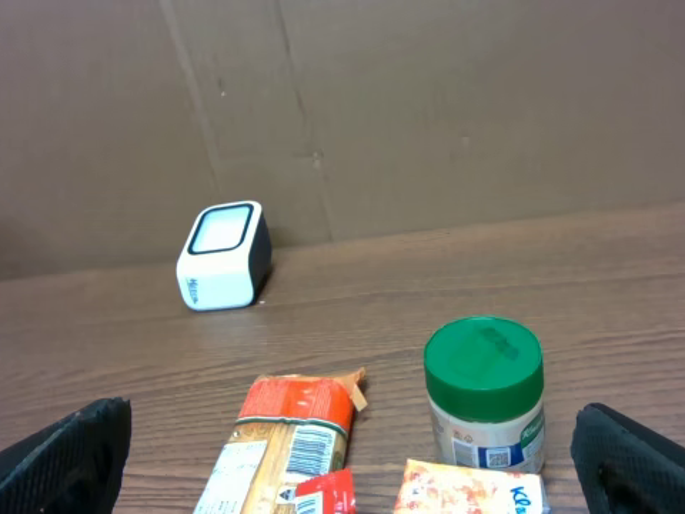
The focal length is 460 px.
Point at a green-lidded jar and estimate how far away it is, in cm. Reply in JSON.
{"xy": [483, 350], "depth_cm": 26.2}
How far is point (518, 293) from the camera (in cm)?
45.3
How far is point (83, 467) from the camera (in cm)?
8.0
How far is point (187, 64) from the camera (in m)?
0.585
